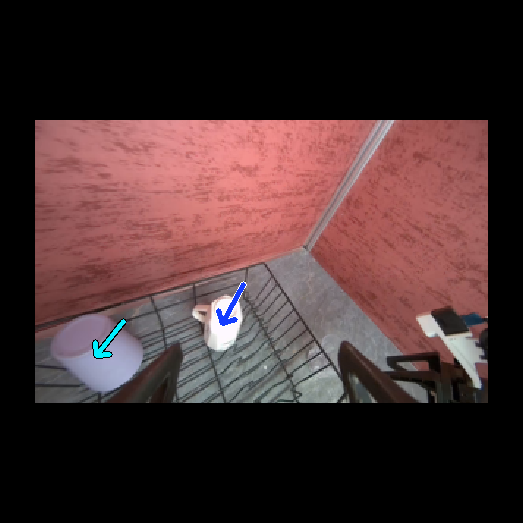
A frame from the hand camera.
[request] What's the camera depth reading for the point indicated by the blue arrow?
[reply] Its depth is about 30.4 centimetres.
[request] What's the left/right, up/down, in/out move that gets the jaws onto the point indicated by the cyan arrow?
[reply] 22.0 centimetres to the left, 11.7 centimetres down and 8.0 centimetres forward to get there.
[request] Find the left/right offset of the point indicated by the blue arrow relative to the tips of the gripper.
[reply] Roughly 6.9 centimetres to the left.
